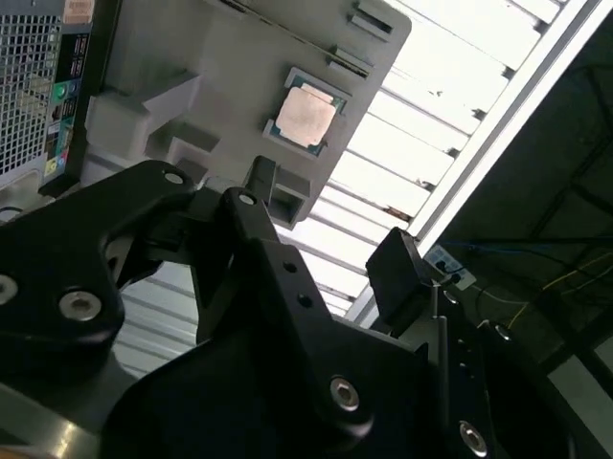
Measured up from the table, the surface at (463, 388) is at 11.6 inches.
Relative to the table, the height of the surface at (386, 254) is 8.9 inches.
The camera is 13.6 inches above the table.
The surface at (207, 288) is 10.4 inches above the table.
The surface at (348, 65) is 1.0 inches above the table.
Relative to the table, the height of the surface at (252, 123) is 0.0 inches.
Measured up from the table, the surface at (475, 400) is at 11.7 inches.
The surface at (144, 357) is 0.0 inches above the table.
